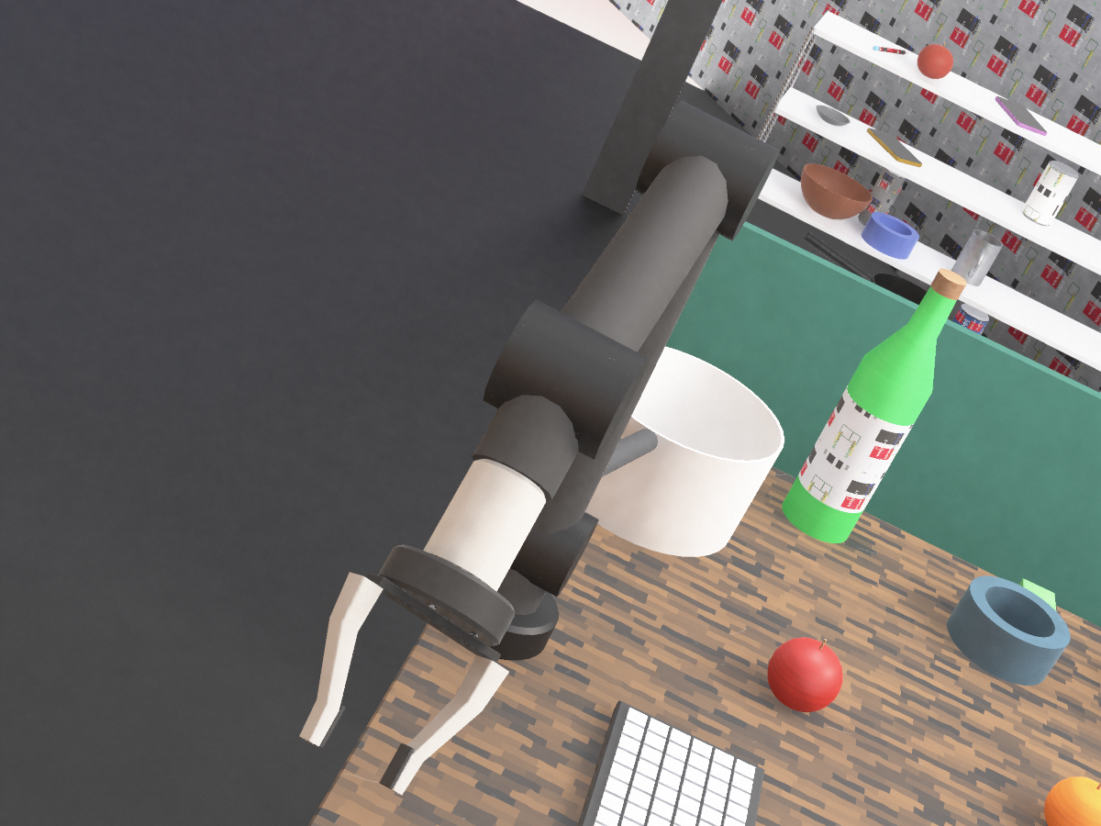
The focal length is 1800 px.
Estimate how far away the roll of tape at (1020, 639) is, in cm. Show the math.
True span ≈ 10.6 cm
Opposite edges: (961, 599), (1054, 662)
Apparent span = √((1054 - 961)² + (662 - 599)²) = 112 px
Depth = focal length × true span / apparent span = 1800 × 10.6 / 112 = 170.4 cm
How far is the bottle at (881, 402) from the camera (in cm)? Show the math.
True span ≈ 30.7 cm
Opposite edges: (808, 534), (954, 273)
Apparent span = √((954 - 808)² + (534 - 273)²) = 299 px
Depth = focal length × true span / apparent span = 1800 × 30.7 / 299 = 184.8 cm
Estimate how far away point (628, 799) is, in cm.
134.4
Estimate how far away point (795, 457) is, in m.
2.33
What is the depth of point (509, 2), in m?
6.21
